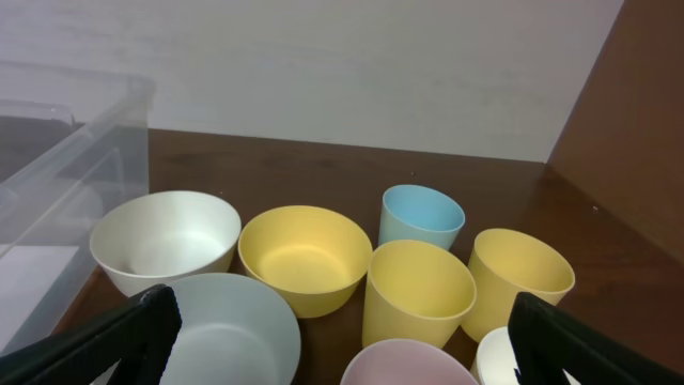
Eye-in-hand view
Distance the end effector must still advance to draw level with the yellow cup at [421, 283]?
About 15 cm.

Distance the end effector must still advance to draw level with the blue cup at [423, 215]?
About 24 cm.

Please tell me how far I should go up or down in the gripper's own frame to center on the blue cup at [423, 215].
Down 10 cm.

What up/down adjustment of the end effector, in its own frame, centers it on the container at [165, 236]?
Down 11 cm.

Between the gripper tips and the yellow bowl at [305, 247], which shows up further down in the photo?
The gripper tips.

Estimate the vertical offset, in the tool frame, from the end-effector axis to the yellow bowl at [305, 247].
Down 14 cm.

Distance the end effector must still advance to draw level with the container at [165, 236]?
About 22 cm.

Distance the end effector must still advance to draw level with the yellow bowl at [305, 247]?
About 24 cm.

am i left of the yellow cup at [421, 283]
Yes.

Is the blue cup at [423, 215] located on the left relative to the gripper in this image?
No.

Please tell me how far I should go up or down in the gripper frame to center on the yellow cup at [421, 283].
Down 11 cm.

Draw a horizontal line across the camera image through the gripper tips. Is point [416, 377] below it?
Yes.

